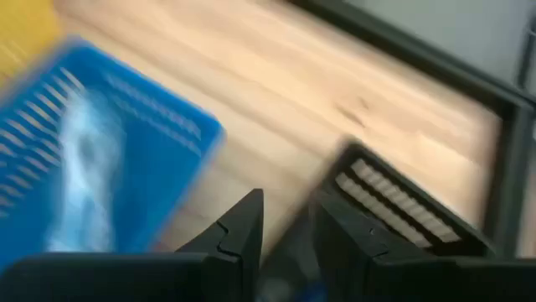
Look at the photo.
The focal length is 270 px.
Forward gap along the gripper's pointing direction between gripper tips and the black basket seen at (x=362, y=179) (m)?

0.070 m more.

pointing line of jaws within 0.03 m of the black basket seen at (x=362, y=179)
Yes or no?

No.

